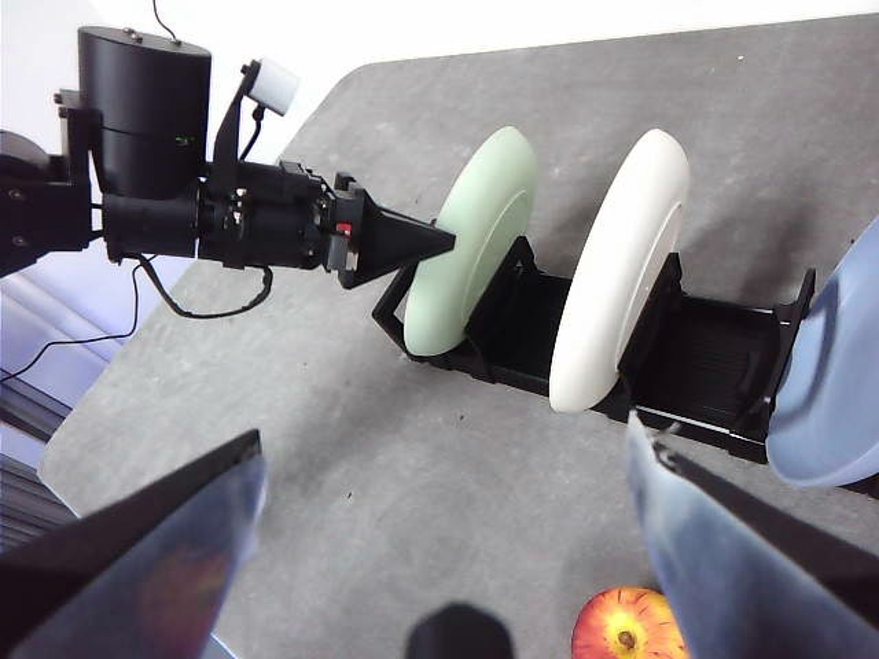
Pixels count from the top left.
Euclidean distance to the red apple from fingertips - 27.8 centimetres
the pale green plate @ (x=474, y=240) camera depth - 43.3 centimetres
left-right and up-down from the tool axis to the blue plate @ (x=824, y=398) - 24.3 centimetres right and 11.7 centimetres down
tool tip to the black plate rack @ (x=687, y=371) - 38.4 centimetres
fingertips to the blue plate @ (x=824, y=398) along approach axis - 24.4 centimetres
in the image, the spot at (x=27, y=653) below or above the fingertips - below
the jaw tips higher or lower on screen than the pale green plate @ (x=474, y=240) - lower
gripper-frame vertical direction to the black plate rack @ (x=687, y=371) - down
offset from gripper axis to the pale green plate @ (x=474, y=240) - 1.8 centimetres right and 2.8 centimetres down
